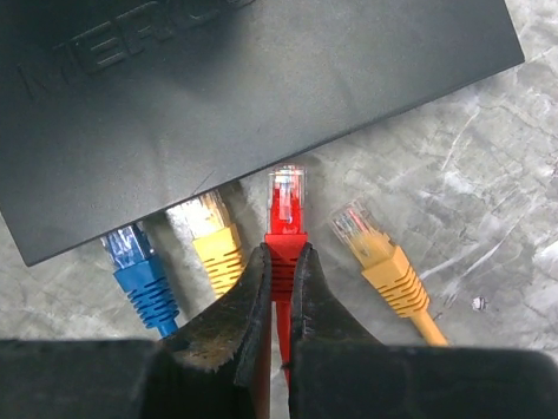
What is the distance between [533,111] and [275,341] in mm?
115

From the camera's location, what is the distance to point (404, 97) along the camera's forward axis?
5.00 inches

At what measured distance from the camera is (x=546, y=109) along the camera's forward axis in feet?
0.479

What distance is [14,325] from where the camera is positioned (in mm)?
179

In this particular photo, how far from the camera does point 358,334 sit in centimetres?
8.0

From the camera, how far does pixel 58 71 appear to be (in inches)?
5.30

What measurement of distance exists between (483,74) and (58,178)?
0.125m

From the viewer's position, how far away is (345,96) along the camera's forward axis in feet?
0.420

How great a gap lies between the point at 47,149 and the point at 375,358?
5.19 inches

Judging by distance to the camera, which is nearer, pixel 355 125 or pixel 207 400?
pixel 207 400

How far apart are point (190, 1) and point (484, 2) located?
0.081 metres

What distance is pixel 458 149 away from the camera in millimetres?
151

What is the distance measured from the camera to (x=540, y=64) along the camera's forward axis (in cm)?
14.4

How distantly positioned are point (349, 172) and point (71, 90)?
89 millimetres

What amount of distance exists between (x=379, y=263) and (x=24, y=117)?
116mm

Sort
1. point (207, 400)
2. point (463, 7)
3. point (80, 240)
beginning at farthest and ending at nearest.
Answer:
point (80, 240) → point (463, 7) → point (207, 400)

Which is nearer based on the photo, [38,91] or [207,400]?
[207,400]

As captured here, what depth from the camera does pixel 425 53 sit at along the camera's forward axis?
124 millimetres

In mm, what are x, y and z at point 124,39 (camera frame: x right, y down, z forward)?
(-43, -48, 131)

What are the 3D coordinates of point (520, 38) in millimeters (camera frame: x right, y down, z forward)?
(78, -55, 144)

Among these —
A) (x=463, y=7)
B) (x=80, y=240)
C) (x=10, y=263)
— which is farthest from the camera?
(x=10, y=263)

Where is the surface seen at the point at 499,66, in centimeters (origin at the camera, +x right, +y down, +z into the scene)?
(6.1, -3.9, 12.3)

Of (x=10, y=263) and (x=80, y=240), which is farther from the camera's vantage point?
(x=10, y=263)
